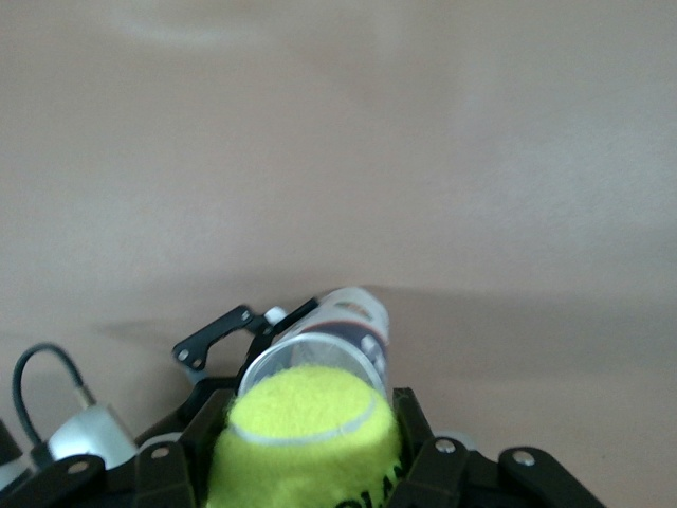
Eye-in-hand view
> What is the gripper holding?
A tennis ball
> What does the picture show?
It shows a black gripper with a tennis ball near the open end of a clear tube, against a plain beige surface.
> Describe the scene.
A yellow-green tennis ball sits between black gripper parts at the bottom of the view, with a clear tube just behind it. Another black mechanical arm with a cable is at the left. The background is a plain beige surface with soft shadows.
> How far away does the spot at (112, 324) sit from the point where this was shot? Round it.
45 centimetres
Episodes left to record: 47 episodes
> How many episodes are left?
There are 47 episodes left to record.
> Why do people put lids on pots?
A lid traps heat and steam, so food cooks faster.
